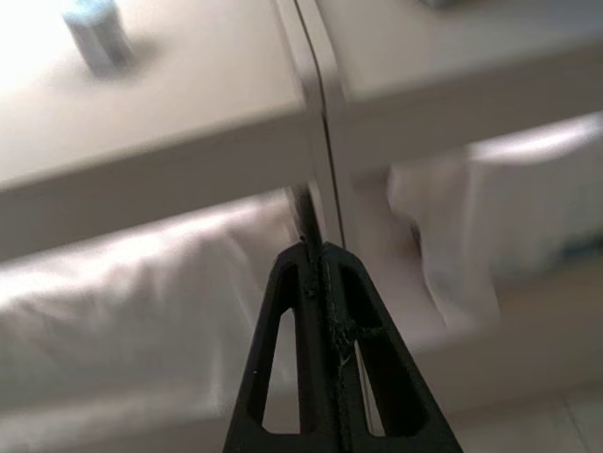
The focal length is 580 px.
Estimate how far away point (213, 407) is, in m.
0.90
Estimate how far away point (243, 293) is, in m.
0.82
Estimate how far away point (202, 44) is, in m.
0.54
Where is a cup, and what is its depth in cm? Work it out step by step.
Location: (95, 32)
Endpoints: (75, 42), (120, 20)
Span in the image = sqrt((120 - 75)^2 + (42 - 20)^2) = 50 px
Real span: about 4.6 cm
Distance = focal length * real span / span in the image = 580 * 4.6 / 50 = 53.4 cm
